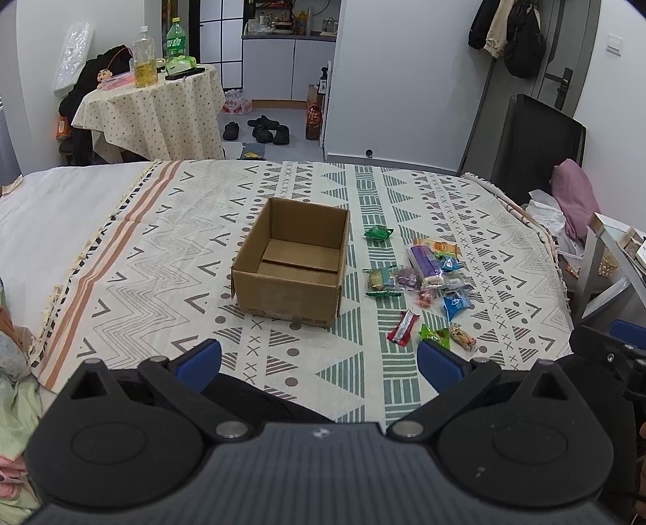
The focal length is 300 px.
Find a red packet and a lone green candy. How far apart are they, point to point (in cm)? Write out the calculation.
Red packet: pixel (404, 328), depth ≈ 46.1 cm
Lone green candy: pixel (377, 232), depth ≈ 61.1 cm
Gap in the image plane ≈ 17.1 cm
Depth gap = 61.1 - 46.1 = 15.0 cm
Straight-line distance = √(gap in the image plane² + depth gap²) = √(17.1² + 15.0²) = 22.7 cm
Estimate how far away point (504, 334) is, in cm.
47.2
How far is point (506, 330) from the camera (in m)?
0.477
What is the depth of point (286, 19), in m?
2.188
